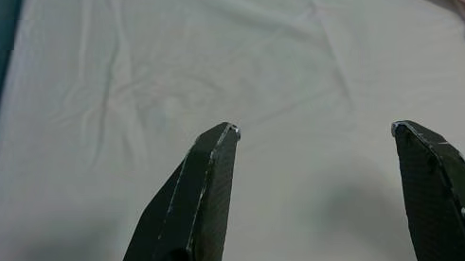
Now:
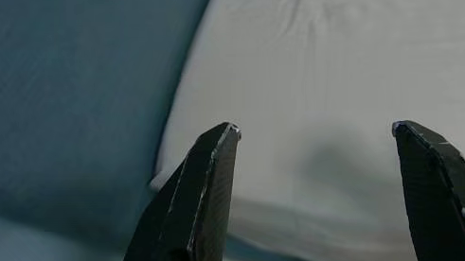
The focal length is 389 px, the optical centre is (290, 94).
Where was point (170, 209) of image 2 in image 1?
on the gripper
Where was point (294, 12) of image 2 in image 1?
[101, 127]
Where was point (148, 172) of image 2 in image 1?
out of view
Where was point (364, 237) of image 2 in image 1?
out of view
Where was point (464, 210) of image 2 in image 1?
on the gripper
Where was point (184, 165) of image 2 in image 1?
on the gripper
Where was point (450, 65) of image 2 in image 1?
[286, 145]
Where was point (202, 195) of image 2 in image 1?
on the gripper
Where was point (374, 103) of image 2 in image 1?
hidden
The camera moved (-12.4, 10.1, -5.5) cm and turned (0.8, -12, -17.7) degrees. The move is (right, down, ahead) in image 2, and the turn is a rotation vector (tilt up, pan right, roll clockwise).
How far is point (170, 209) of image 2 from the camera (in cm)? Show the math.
In image 1: it moves with the camera, so can't triangulate
Depth by eye ≈ 7.5 cm
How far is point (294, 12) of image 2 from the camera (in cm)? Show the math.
In image 1: (101, 127)
Lens distortion: small
Corrected for the turn = (101, 127) rotated by (-0.8, 12, 17.7) degrees = (191, 87)
Shift in x = 191 − 294 = -103 px
Pixels from centre = 191 − 290 = -99 px
Depth = (focal length × move right − pixels from centre × move ahead) / shift = (389 × (-12.4) − (-99) × (-5.5)) / (-103) = (-4823.6 − 544.5) / (-103) = -5368.1 / (-103) = 52.1 cm
